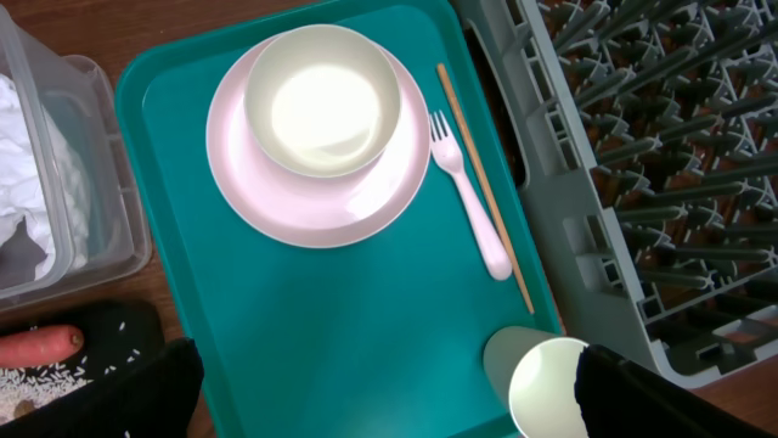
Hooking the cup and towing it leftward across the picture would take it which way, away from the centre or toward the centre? toward the centre
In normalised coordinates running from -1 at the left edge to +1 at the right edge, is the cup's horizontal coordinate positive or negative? positive
